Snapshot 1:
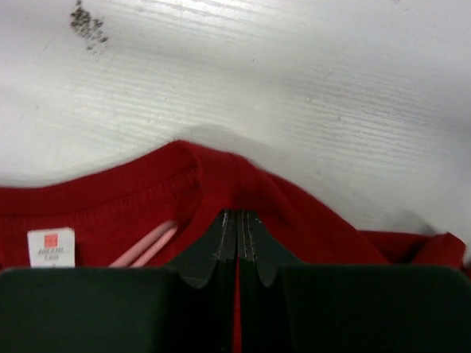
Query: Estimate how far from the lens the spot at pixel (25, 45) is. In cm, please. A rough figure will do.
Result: 15 cm
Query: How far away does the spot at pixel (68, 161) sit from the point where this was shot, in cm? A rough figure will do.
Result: 16 cm
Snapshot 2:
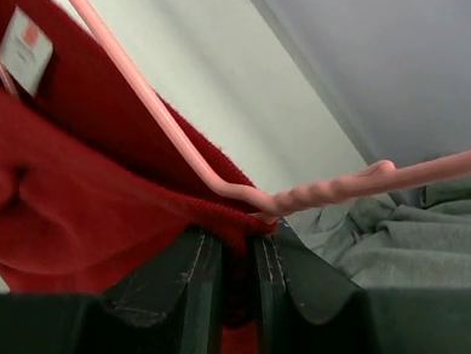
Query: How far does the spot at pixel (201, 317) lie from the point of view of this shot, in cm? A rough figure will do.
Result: 8 cm
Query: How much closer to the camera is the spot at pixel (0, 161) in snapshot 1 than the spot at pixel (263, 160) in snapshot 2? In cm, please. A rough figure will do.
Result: 40 cm
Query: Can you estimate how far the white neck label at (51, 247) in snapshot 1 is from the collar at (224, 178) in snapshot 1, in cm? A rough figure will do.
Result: 10 cm
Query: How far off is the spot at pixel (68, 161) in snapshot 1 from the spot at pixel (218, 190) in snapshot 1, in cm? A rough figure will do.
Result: 8 cm
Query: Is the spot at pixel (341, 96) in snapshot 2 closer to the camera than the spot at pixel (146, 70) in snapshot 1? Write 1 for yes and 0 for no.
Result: 0
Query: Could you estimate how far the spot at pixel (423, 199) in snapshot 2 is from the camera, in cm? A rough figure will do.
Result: 65 cm
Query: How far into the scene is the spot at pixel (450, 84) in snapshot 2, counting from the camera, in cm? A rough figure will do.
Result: 54 cm
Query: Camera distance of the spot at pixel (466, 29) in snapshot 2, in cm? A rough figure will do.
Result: 49 cm
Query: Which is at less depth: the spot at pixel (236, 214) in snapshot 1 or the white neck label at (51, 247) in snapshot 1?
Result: The spot at pixel (236, 214) in snapshot 1
